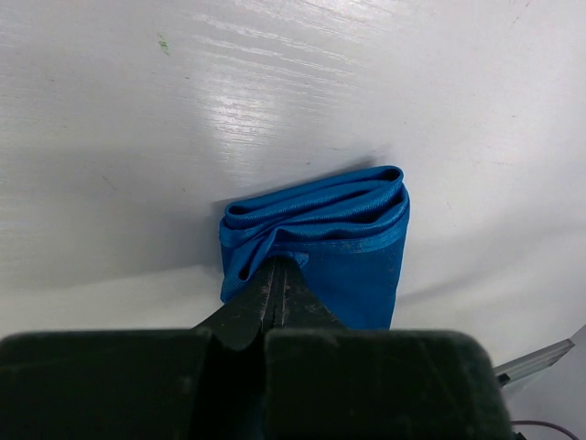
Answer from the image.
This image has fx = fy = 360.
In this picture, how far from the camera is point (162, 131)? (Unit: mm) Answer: 102 millimeters.
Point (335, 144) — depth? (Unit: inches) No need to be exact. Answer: 5 inches.
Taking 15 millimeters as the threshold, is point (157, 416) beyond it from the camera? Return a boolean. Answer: True
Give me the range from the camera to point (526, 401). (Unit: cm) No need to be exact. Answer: 74 centimeters.
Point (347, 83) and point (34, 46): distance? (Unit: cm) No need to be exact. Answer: 9 centimeters.
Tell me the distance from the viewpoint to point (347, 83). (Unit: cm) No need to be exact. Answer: 12 centimeters.
